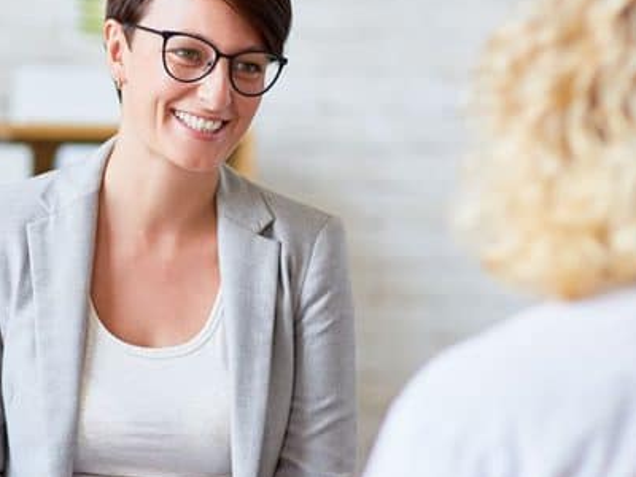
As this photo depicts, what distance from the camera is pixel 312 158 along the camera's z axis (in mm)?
6051

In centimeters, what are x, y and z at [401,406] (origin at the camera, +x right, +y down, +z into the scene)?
(5, 10, 164)

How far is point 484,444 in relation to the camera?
1.58 m

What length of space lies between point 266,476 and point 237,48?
47 centimetres

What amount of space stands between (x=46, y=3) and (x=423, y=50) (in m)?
0.83

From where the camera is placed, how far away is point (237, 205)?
3.21 m

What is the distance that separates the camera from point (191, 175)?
316 cm

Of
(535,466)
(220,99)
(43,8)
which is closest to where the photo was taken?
(535,466)

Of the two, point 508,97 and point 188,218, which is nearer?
point 508,97

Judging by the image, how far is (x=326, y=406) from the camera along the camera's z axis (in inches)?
122

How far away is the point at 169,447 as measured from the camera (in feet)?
9.86

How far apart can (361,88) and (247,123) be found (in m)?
2.96

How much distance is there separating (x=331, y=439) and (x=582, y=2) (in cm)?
149

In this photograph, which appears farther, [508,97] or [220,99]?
[220,99]

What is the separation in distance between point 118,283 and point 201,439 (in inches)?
9.7

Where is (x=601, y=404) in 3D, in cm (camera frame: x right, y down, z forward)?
(16, 9, 155)

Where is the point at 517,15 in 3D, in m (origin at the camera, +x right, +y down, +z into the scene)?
(0.12, -0.14, 1.71)

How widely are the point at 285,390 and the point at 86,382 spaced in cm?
22

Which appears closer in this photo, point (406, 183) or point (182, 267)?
point (182, 267)

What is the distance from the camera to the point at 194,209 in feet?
10.6

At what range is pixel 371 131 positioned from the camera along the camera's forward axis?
20.0 feet

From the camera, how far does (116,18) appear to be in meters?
3.16

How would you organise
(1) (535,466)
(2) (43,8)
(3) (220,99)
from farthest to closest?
(2) (43,8) → (3) (220,99) → (1) (535,466)
